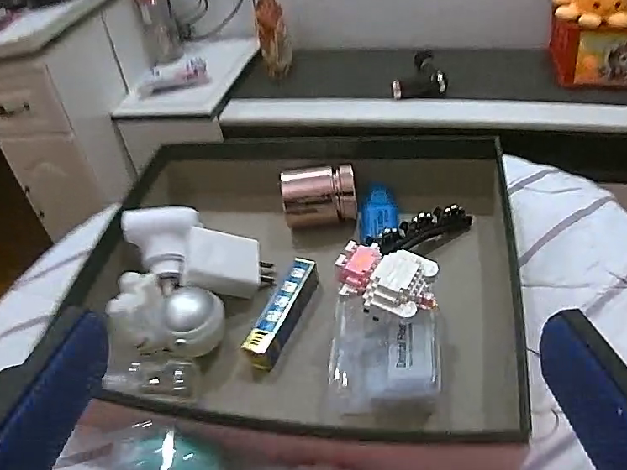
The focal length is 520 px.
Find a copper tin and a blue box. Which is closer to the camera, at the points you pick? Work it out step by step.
Copper tin: at (316, 189), depth ~ 37.7 cm
Blue box: at (281, 319), depth ~ 31.0 cm
Depths: 31.0 < 37.7
Closer to the camera: blue box
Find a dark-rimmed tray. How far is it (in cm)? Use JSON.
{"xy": [516, 264], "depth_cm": 27.4}
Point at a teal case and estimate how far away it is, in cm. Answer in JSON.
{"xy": [171, 466], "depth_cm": 21.8}
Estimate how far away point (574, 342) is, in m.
0.09
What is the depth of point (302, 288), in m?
0.33
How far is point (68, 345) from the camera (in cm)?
9.0
